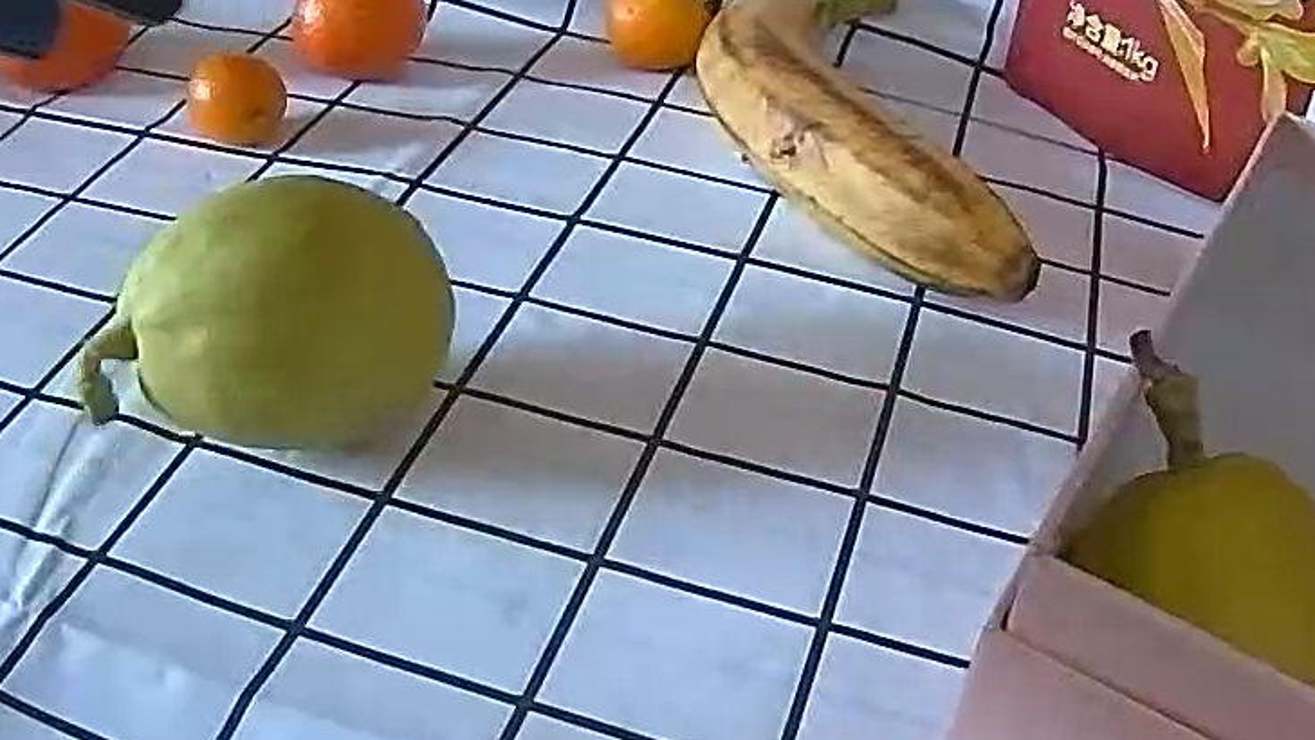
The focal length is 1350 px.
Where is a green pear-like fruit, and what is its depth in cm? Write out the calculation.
Position in the image: (289, 313)
Opposite edges: (121, 285), (449, 338)
Size in the image = sqrt((449 - 121)**2 + (338 - 285)**2) = 332 px
Physical size ~ 6.8 cm
Depth = focal length * physical size / size in the image = 1350 * 6.8 / 332 = 27.7 cm
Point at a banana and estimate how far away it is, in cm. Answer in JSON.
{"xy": [901, 199], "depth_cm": 32.5}
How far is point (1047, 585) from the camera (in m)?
0.18
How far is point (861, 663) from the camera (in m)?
0.25
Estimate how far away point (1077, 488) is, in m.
0.19
